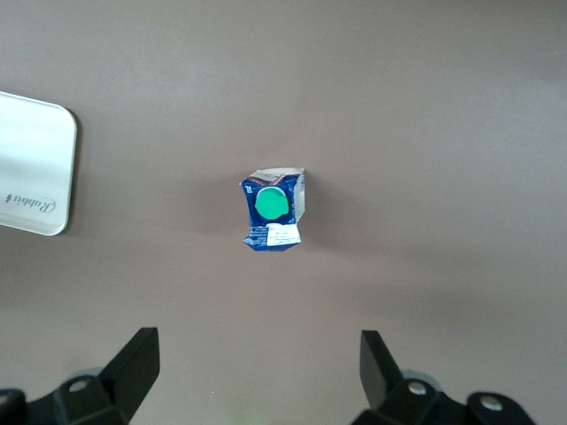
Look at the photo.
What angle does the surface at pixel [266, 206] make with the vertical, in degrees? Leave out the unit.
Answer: 80
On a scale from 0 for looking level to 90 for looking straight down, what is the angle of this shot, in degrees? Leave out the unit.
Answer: 78
